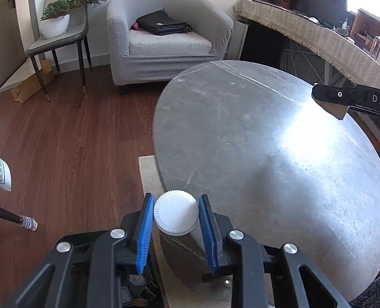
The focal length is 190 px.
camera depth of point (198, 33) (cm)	103
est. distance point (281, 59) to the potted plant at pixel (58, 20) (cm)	189
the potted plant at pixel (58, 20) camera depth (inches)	27
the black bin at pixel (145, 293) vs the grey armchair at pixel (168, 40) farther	grey armchair
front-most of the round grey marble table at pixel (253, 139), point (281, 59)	round grey marble table at pixel (253, 139)
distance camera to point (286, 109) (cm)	27
